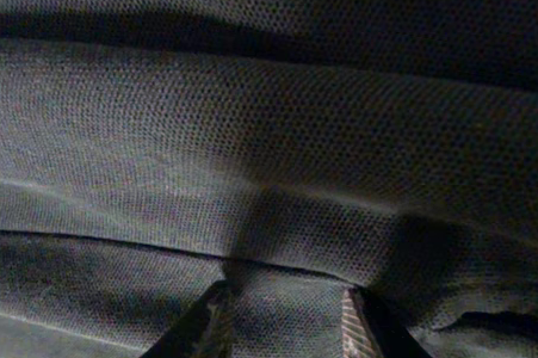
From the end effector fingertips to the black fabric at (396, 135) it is 2.2 inches.
